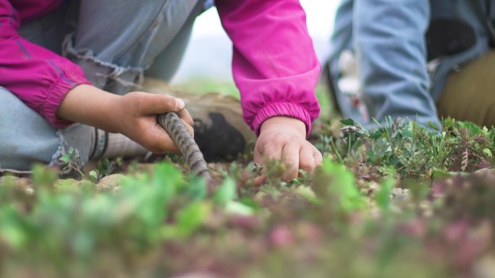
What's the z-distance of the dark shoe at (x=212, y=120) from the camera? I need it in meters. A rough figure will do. 1.30 meters.
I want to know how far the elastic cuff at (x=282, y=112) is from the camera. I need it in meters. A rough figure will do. 1.09 meters.
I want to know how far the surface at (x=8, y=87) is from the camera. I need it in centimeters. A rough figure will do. 113 centimeters.
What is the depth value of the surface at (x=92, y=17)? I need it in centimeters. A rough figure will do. 119 centimeters.
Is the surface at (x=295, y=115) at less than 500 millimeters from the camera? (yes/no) No.
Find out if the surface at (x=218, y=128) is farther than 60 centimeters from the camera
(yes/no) Yes.
